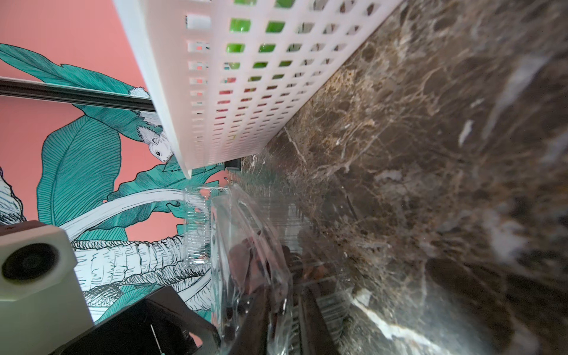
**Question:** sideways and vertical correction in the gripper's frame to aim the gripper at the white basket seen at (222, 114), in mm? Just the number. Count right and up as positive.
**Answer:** [-40, 67]

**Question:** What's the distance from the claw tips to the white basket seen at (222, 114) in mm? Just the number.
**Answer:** 108

